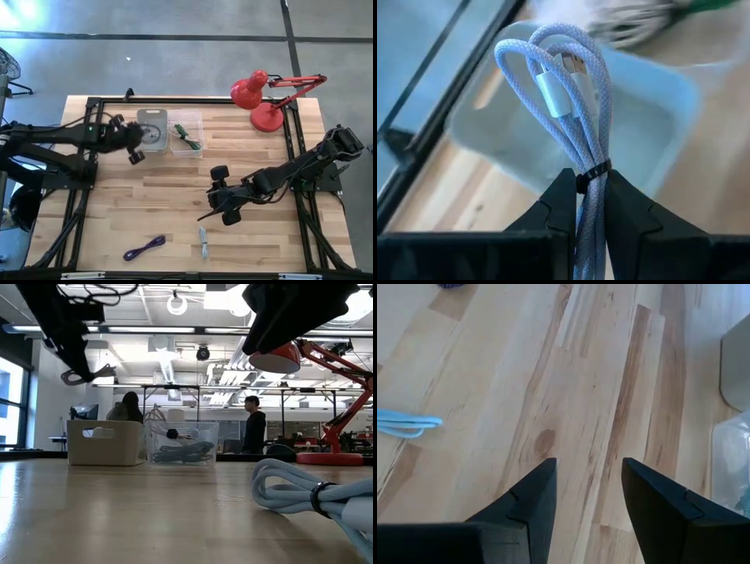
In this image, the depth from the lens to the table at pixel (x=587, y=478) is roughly 0.25 m.
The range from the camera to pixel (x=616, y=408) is 0.28 m.
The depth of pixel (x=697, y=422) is 0.31 m.
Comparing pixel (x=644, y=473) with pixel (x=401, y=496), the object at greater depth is pixel (x=401, y=496).
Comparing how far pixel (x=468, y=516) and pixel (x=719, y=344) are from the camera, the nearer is pixel (x=468, y=516).
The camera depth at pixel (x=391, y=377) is 0.22 m.
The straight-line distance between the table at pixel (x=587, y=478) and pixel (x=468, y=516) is 0.11 m.
